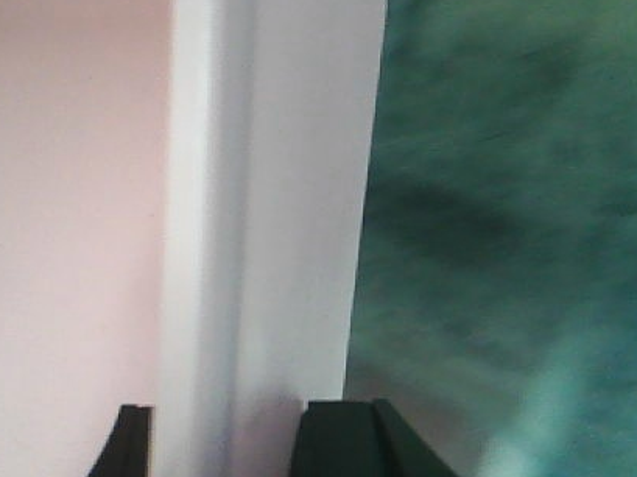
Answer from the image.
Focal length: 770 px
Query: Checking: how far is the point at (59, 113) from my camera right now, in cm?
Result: 18.1 centimeters.
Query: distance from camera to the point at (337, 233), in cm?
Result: 16.3 centimeters.
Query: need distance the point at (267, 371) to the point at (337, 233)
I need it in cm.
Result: 6.4 centimeters.
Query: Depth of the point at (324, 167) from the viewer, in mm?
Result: 137 millimeters.
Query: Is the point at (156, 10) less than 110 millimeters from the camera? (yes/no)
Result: No.
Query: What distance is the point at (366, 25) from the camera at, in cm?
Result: 17.1 centimeters.
